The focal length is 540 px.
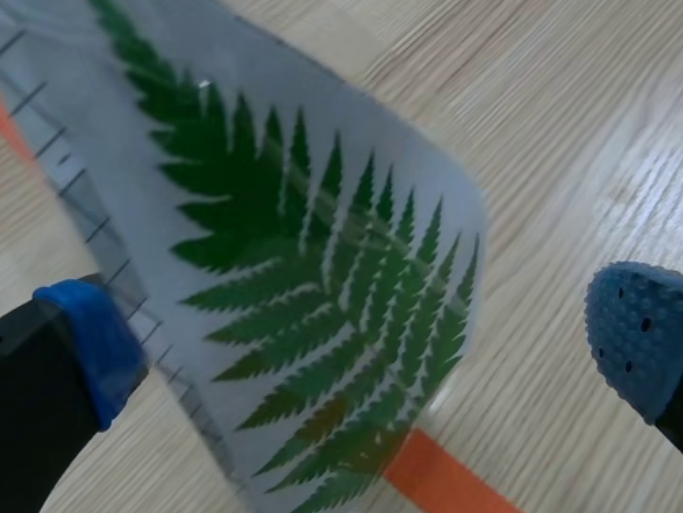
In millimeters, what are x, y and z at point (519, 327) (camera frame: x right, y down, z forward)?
(65, 26, 197)

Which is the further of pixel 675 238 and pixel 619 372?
pixel 675 238

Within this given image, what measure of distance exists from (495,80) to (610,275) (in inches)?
6.81

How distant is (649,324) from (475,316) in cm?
10.6

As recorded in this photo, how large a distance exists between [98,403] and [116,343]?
10 millimetres

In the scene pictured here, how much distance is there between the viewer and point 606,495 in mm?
170

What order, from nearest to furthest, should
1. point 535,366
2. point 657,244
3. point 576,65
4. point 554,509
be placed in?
point 554,509
point 535,366
point 657,244
point 576,65

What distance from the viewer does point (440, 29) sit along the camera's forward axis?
10.53 inches

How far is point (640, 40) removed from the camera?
0.261m

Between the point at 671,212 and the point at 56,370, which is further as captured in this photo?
the point at 671,212

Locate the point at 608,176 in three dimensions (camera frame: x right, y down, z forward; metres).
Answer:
(0.113, -0.034, 0.226)

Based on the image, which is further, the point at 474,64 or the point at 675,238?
the point at 474,64

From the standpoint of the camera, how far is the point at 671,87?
0.246m

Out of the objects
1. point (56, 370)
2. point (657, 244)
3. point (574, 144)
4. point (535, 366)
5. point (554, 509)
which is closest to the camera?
point (56, 370)

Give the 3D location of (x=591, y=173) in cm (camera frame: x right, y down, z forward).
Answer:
(10.5, -3.5, 22.6)

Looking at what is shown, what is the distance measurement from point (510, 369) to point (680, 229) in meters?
0.094

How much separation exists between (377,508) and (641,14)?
0.866 feet

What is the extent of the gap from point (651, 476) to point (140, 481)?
0.168 metres

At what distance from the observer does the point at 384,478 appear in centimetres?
17.5

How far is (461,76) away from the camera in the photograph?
0.253 meters

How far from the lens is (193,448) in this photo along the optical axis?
0.593 feet

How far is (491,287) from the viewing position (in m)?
0.204

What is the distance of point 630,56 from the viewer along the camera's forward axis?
10.06 inches
